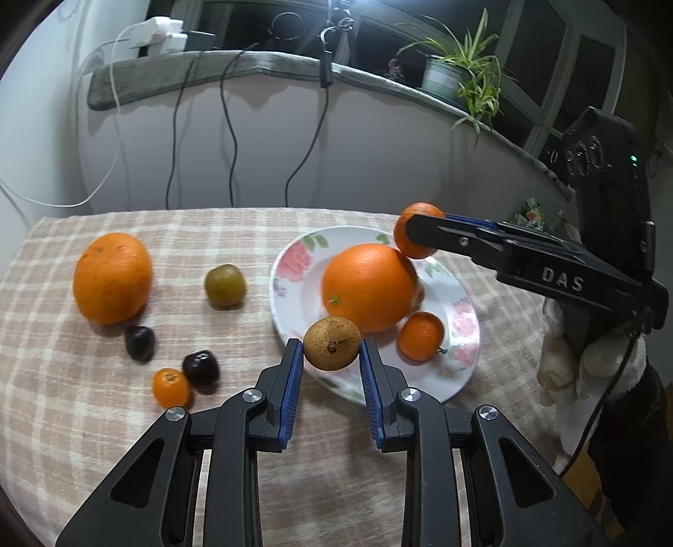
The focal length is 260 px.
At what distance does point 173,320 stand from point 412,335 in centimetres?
18.0

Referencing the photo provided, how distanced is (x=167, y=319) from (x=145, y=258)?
0.164 ft

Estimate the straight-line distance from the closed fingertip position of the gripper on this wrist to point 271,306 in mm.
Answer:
52

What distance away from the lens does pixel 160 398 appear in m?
0.114

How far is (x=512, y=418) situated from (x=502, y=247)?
0.183m

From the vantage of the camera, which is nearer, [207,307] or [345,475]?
[345,475]

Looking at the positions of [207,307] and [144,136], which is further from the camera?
[144,136]

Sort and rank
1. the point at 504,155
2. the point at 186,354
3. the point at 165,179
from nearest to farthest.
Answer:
the point at 186,354 → the point at 165,179 → the point at 504,155

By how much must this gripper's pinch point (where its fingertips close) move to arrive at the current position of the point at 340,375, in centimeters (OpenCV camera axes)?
(0.6, 2.3, 1.8)

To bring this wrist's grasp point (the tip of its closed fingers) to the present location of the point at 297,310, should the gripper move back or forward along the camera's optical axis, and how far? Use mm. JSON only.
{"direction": "forward", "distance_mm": 49}

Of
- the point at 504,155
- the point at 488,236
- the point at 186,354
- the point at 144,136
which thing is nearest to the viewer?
the point at 488,236

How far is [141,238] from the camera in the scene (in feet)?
0.694

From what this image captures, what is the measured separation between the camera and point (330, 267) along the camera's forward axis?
0.170 m

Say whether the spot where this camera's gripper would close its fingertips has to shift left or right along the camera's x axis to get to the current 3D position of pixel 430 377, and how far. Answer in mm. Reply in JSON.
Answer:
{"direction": "right", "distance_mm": 71}

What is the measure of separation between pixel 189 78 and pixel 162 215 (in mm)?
239

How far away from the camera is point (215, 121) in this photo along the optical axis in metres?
0.338

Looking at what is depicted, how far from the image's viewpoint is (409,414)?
7.2 cm

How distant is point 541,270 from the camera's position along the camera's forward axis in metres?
0.078

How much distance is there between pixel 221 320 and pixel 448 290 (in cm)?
20.3

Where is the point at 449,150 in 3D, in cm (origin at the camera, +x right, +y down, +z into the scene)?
(26.9, -29.4, 49.2)

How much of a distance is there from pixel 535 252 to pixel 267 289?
19.3 centimetres

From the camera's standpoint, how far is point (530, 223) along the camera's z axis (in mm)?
642

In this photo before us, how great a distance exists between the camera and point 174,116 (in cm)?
30.3

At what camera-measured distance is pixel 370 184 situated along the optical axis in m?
0.518

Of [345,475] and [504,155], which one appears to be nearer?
[345,475]

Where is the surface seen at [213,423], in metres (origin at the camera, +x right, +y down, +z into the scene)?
(-0.038, 0.046, 0.068)

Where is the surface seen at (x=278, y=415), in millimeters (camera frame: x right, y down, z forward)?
(-17, 42, 72)
